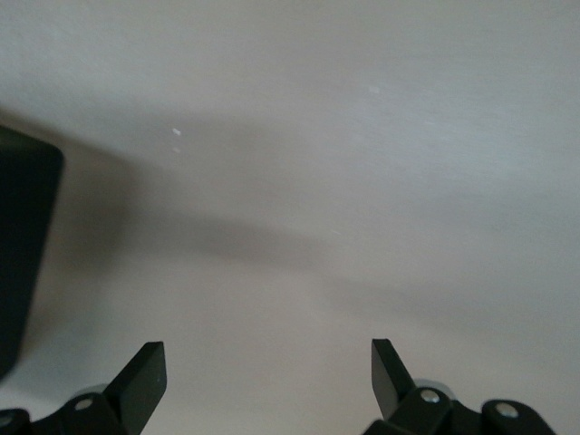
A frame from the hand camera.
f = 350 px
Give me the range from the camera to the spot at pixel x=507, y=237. 0.287 meters.
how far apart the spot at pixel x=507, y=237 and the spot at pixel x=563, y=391 0.162 meters.
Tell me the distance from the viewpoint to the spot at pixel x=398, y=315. 0.303 meters.
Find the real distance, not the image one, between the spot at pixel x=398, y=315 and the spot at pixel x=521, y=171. 0.153 meters.
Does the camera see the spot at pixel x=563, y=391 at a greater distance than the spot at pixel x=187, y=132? Yes.
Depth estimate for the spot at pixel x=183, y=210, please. 0.284 meters.
